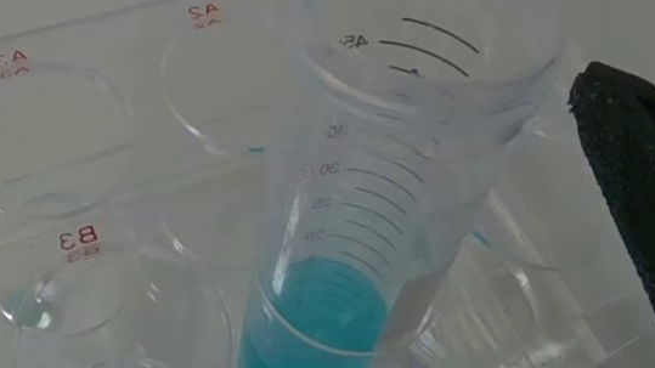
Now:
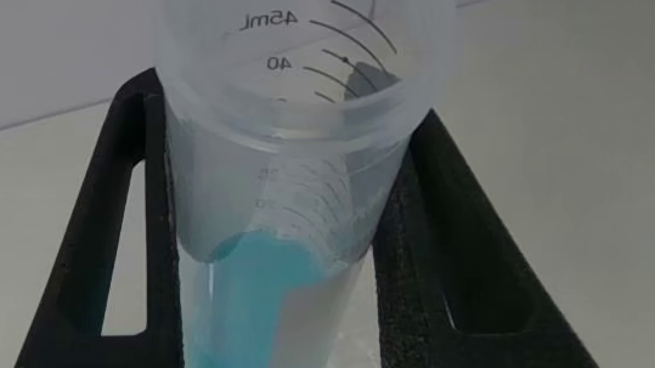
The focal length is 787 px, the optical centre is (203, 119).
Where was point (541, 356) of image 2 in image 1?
on the gripper
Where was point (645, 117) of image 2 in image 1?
out of view
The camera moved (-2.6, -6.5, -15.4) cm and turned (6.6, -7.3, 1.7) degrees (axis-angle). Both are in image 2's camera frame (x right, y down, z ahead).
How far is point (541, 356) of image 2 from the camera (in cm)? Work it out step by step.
Same point in image 1: it moves with the camera, so can't triangulate
Depth by eye ≈ 7.5 cm
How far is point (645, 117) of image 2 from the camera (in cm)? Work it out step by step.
Same point in image 1: out of view, so can't triangulate
Depth by eye ≈ 45.3 cm
